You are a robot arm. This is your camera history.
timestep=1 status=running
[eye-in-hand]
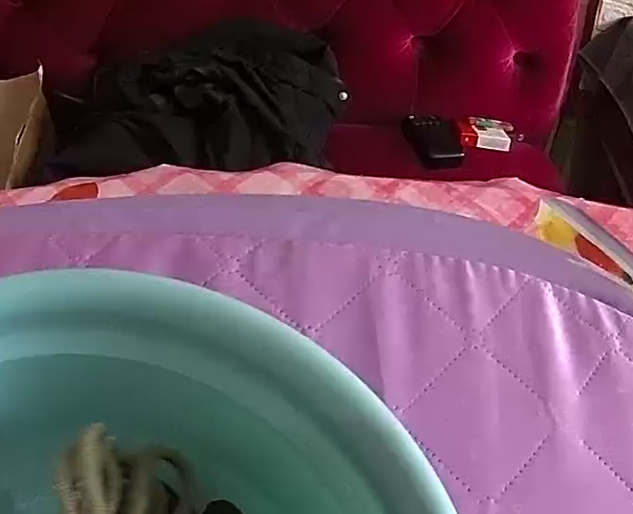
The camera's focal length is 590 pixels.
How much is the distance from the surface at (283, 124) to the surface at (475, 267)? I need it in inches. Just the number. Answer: 20
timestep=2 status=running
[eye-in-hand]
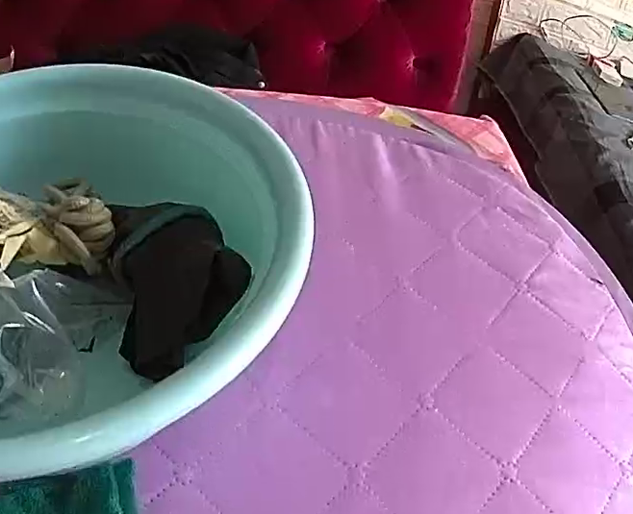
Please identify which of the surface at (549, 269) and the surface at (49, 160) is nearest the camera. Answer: surface at (49, 160)
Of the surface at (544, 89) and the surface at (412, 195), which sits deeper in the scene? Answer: surface at (544, 89)
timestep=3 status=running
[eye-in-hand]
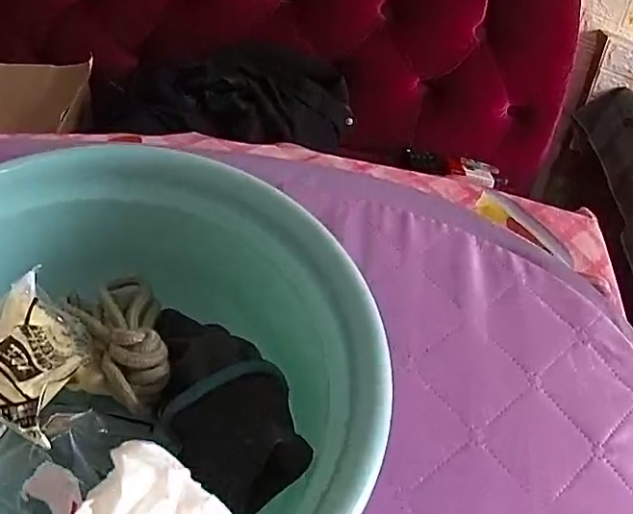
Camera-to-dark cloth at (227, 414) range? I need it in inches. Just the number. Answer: 9
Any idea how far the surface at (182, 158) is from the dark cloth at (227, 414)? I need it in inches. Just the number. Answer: 6
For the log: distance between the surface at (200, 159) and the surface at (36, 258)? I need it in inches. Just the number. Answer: 4
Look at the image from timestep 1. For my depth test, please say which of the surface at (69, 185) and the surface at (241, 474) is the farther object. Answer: surface at (69, 185)
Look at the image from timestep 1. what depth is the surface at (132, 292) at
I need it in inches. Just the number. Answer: 7
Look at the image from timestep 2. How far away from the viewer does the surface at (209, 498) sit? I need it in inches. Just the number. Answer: 10
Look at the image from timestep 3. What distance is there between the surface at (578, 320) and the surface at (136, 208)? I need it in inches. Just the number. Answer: 12
